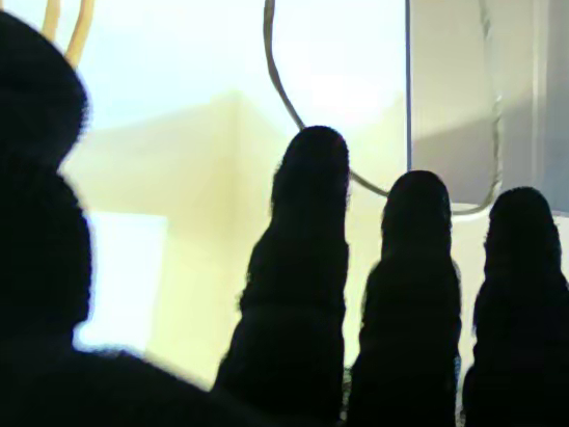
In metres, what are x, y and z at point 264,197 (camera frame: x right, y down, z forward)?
(-0.016, -0.015, 0.521)

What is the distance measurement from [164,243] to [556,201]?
34.8 centimetres

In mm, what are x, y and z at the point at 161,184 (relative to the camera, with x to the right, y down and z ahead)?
(-108, -28, 539)

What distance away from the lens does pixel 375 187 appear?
48.9 cm

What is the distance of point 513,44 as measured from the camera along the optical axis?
43.7 centimetres

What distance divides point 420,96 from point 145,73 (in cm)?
24.6

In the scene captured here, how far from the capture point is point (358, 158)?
1.615 feet

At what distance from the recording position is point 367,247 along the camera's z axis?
1.632ft

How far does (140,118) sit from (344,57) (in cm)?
19.2

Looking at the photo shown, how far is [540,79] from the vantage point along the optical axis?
43.5 cm

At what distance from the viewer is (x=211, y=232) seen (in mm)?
534

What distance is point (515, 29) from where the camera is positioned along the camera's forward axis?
434 mm

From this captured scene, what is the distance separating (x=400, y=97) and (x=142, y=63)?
0.764 ft

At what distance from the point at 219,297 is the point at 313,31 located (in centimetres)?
25.1

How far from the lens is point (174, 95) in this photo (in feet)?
1.73

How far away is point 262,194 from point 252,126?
6.2 centimetres

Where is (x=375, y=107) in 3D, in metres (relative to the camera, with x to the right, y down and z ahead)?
(0.079, -0.092, 0.480)

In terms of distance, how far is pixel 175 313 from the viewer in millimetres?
543
